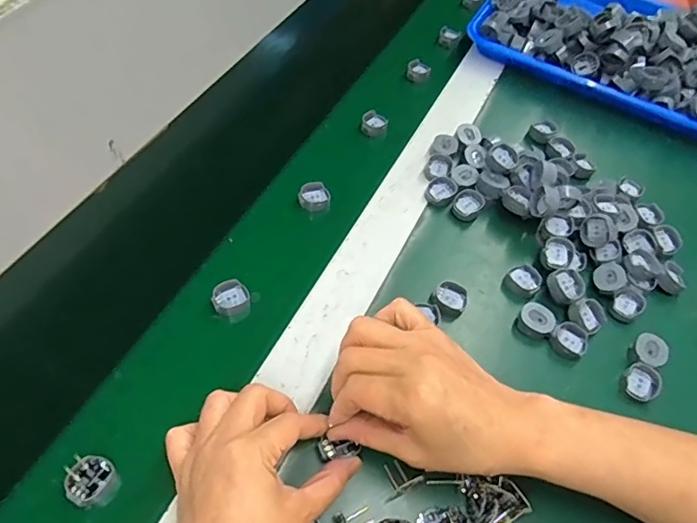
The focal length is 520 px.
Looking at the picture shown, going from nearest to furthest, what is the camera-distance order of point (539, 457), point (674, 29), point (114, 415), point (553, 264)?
point (539, 457)
point (114, 415)
point (553, 264)
point (674, 29)

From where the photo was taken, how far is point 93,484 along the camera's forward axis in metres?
0.336

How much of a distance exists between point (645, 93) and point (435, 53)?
24.4 cm

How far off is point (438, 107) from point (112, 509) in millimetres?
483

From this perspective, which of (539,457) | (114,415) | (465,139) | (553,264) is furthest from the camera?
(465,139)

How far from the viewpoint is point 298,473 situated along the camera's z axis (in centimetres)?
35.0

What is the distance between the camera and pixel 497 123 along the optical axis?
0.583m

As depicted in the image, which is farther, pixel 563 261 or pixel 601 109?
pixel 601 109

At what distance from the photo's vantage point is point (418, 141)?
541 mm

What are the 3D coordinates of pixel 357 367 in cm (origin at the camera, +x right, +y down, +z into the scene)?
(0.5, 6.7, 32.9)

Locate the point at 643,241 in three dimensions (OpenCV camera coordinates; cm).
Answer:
(27.0, -1.8, 47.8)

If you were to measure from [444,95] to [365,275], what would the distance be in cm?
26.8

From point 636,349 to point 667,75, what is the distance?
1.116ft

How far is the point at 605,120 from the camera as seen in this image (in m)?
0.588

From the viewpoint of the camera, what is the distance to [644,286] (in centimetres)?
46.2

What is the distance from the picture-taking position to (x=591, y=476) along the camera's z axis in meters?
0.308

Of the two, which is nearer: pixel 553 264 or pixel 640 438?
pixel 640 438

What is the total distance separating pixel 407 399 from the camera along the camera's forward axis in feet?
0.970

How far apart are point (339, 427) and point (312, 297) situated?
0.120 metres

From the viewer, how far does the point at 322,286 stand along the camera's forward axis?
0.436 metres

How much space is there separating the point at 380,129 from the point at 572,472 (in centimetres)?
37.7

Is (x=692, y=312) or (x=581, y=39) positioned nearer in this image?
(x=692, y=312)

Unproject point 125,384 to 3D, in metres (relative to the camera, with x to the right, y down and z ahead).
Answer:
(-0.166, 0.092, 0.389)
